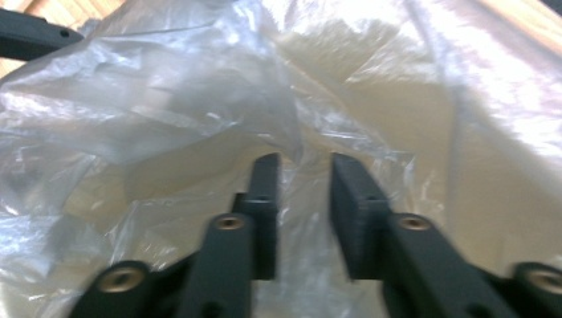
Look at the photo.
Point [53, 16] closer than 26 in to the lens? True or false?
True.
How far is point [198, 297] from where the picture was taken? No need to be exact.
2 in.
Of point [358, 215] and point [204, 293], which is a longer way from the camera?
Point [358, 215].
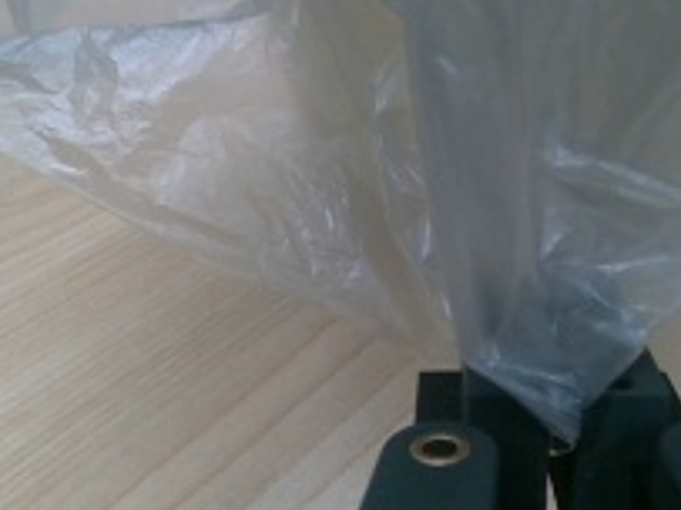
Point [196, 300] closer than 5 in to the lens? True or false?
False.
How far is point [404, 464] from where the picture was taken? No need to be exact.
3 in.
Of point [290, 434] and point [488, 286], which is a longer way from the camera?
Point [290, 434].
